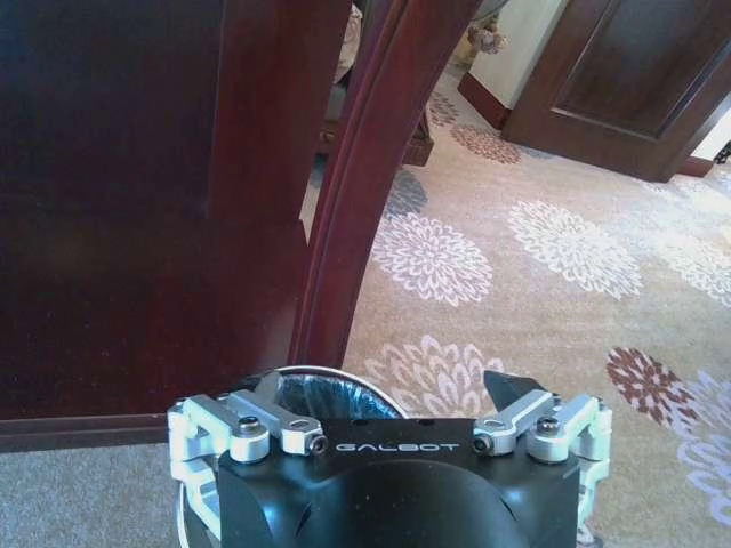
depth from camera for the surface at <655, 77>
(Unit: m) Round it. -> 1.67 meters
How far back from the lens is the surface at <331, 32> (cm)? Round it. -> 71 centimeters
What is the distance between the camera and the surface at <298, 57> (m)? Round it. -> 0.72 meters
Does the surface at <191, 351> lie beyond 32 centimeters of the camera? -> yes
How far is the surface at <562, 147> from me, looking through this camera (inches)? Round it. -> 72 inches
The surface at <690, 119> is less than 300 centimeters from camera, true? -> yes
